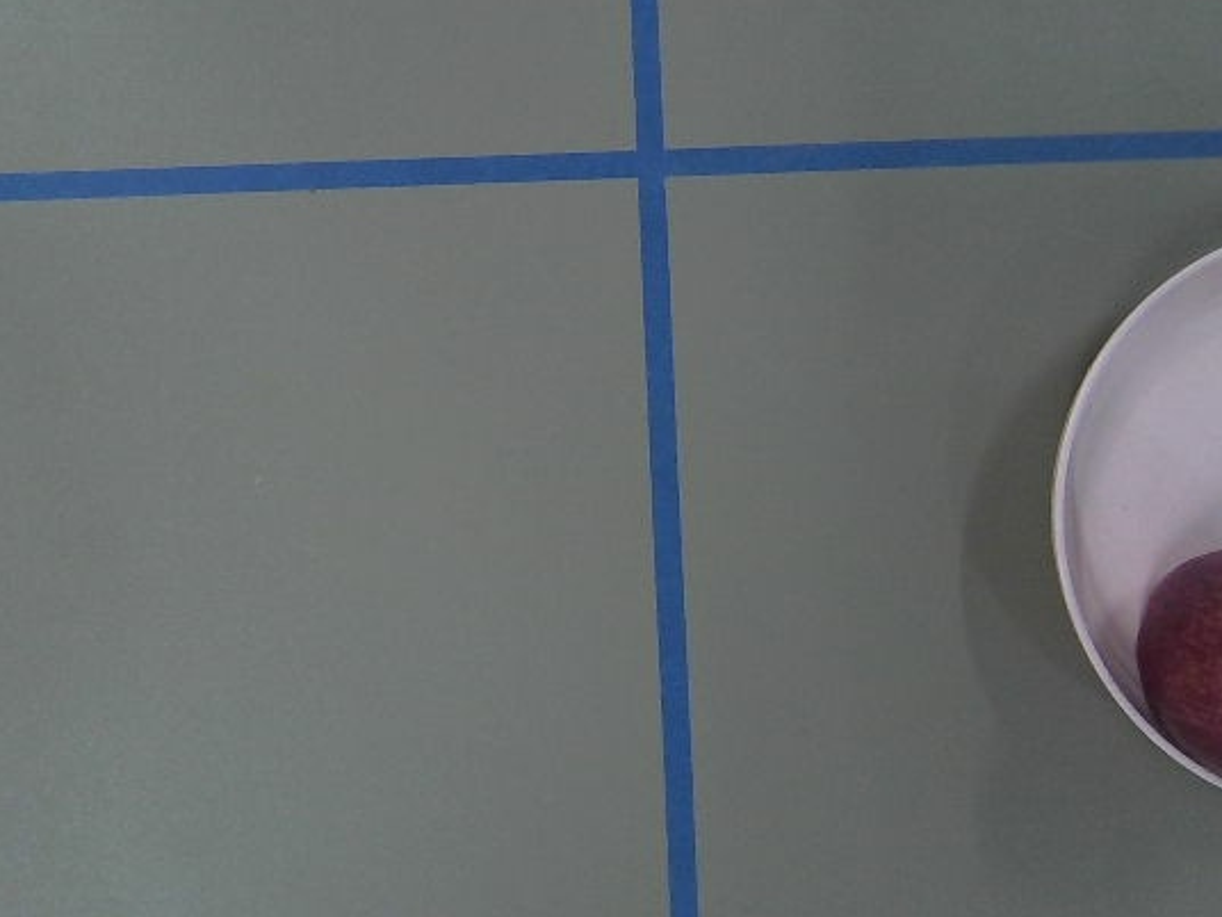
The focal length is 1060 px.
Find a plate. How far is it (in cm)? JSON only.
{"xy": [1145, 443], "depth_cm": 37.6}
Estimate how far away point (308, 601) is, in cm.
37.9
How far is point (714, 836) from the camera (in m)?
0.377
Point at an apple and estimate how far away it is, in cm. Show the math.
Location: (1214, 658)
Endpoints: (1196, 557), (1196, 760)
Size in pixels = 760 - 557 = 203 px
Real size ≈ 6.5 cm
Depth = focal length × real size / size in pixels = 1060 × 6.5 / 203 = 33.9 cm
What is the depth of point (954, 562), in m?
0.380
